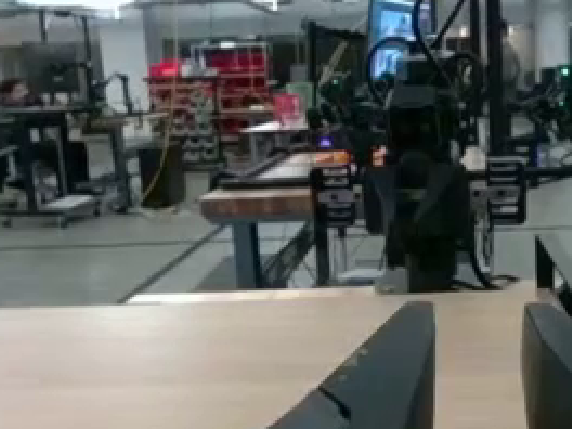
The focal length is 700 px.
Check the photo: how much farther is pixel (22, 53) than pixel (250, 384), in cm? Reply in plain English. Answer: Close to 518 centimeters.
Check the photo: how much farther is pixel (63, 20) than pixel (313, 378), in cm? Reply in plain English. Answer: Close to 510 centimeters.
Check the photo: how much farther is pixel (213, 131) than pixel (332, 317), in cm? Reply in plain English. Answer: Close to 508 centimeters.
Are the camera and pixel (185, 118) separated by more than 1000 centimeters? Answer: No
